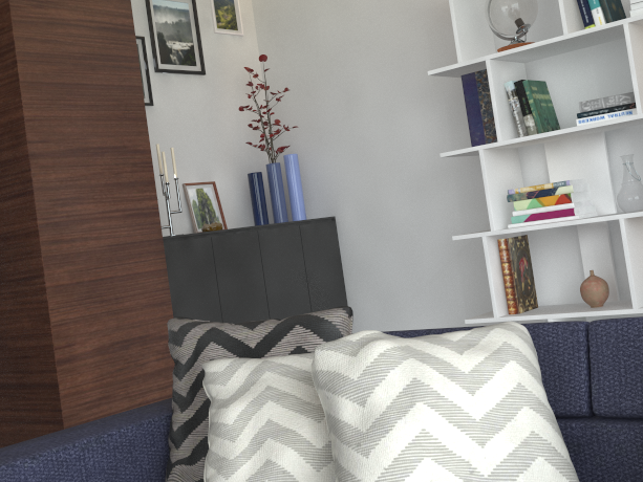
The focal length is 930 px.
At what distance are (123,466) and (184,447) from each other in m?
0.12

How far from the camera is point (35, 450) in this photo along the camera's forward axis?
1.80 metres

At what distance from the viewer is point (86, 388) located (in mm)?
3520

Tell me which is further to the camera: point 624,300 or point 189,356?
point 624,300

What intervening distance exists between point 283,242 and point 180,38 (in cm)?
115

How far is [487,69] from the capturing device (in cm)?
373

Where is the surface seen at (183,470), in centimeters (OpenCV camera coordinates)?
(-27, 45, 189)

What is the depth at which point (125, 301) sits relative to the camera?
3681mm

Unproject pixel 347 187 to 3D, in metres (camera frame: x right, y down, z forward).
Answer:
(0.13, -0.27, 4.68)

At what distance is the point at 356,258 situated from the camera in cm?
469

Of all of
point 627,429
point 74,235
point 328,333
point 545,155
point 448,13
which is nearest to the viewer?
point 627,429

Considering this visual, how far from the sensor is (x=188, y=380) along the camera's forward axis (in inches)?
77.6

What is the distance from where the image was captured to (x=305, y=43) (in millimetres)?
4773

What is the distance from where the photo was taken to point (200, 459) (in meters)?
1.88

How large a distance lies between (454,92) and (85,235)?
1.76 meters

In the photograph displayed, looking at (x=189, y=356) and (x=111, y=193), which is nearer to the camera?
(x=189, y=356)

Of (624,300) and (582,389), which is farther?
(624,300)

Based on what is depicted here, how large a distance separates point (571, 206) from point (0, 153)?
2200mm

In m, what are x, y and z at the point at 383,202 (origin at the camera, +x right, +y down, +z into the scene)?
(0.31, -0.19, 4.54)

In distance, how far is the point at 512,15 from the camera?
365cm

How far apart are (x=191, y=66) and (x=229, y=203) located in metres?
0.71

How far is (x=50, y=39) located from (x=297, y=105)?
5.21ft

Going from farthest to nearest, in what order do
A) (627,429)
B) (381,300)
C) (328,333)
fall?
(381,300) > (328,333) > (627,429)
